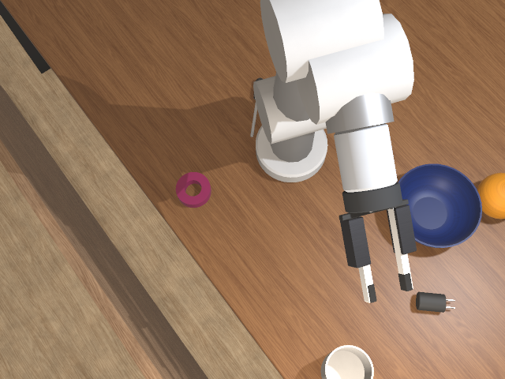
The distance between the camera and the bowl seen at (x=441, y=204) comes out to 108.0 centimeters.
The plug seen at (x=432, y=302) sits 99.7 centimeters from the camera.
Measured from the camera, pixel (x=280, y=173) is 107.6 centimeters away.
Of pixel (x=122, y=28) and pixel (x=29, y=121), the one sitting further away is pixel (x=29, y=121).
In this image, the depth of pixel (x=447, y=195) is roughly 108.1 centimeters.
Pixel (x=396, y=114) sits 114.9 centimeters from the camera.
